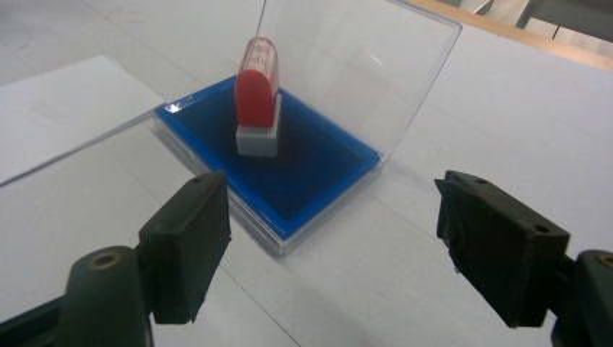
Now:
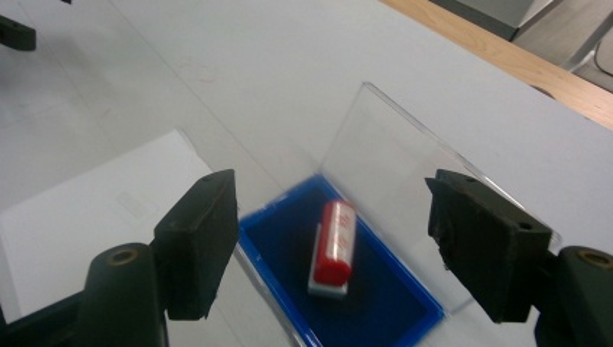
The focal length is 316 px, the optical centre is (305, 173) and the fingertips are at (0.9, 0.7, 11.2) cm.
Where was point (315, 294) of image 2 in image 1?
[246, 154]
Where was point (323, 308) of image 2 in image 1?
[255, 165]
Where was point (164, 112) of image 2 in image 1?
[89, 43]
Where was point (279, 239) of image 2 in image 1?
[207, 118]
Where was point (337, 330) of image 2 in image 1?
[270, 180]
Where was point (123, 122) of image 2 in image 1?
[43, 52]
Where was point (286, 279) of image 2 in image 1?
[216, 146]
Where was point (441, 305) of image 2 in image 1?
[376, 152]
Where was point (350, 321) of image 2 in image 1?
[284, 172]
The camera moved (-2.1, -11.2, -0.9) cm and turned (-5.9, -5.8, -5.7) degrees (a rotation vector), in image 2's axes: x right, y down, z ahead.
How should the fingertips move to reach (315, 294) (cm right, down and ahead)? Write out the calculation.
Same point in image 1: (246, 154)
Lens distortion: small
Without the rotation = (246, 154) rotated by (5.9, 5.8, 5.7) degrees = (282, 117)
Disparity in y = 117 - 294 = -177 px
Pixels from centre = 117 - 173 = -56 px
Depth = (focal length * move down - pixels from centre * move ahead) / disparity = (316 * (-11.2) - (-56) * (-0.9)) / (-177) = (-3539.2 - 50.4) / (-177) = -3589.6 / (-177) = 20.3 cm
Right of the camera = (x - centre x) * depth / focal length = (315 - 305) * 20.3 / 316 = 0.6 cm
Down from the camera = (y - centre y) * depth / focal length = (294 - 173) * 20.3 / 316 = 7.8 cm
Offset = (right, down, depth) - fingertips = (0.6, 7.8, 20.3) - (0.9, 0.7, 11.2) = (-0.3, 7.1, 9.1) cm
Between the fingers? no
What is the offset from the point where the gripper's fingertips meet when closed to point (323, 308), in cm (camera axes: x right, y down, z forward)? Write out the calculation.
Same point in image 1: (255, 165)
Lens distortion: small
Without the rotation = (255, 165) rotated by (5.9, 5.8, 5.7) degrees = (290, 129)
Disparity in y = 129 - 308 = -179 px
Pixels from centre = 129 - 173 = -44 px
Depth = (focal length * move down - pixels from centre * move ahead) / disparity = (316 * (-11.2) - (-44) * (-0.9)) / (-179) = (-3539.2 - 39.6) / (-179) = -3578.8 / (-179) = 20.0 cm
Right of the camera: about 1.1 cm
Down from the camera: about 8.7 cm
Offset = (right, down, depth) - fingertips = (1.1, 8.7, 20.0) - (0.9, 0.7, 11.2) = (0.2, 8.0, 8.8) cm
Between the fingers? no
